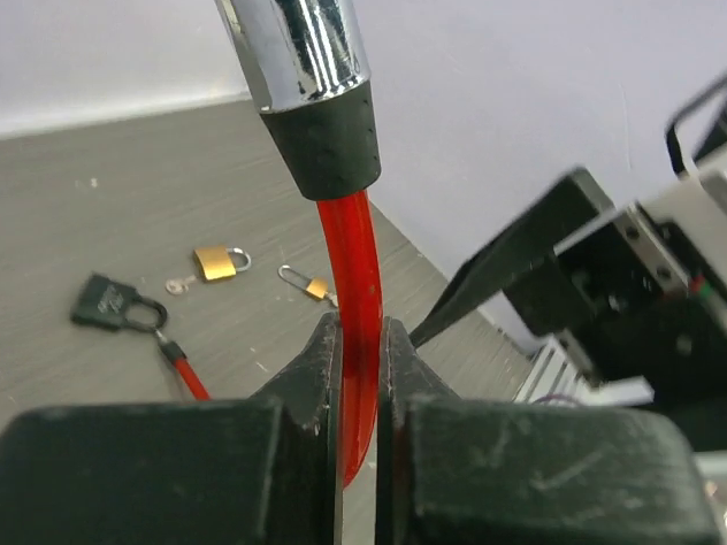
Which object lies further away from the lens, the surface at (23, 305) or the surface at (551, 388)? Format: JSON
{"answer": "surface at (551, 388)"}
Estimate the distance from the camera to the surface at (448, 140). Answer in millimeters. Roughly is fine. Format: JSON
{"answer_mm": 754}
The surface at (566, 268) is how far from the camera in millimeters? Roughly is fine. Format: JSON
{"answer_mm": 219}
Give me the direct distance from the surface at (612, 121) to the surface at (699, 296). Answer in millimeters. Roughly is fine. Format: JSON
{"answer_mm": 531}
What is the direct line distance between the surface at (551, 388) and the surface at (566, 268) in millimeters? Roughly is fine. Format: JSON
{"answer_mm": 594}
Is the surface at (699, 296) at a shallower depth than the surface at (82, 446)? Format: JSON
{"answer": false}
please estimate depth for the surface at (612, 121)
Answer in millimeters. Roughly is fine. Format: JSON
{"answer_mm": 608}
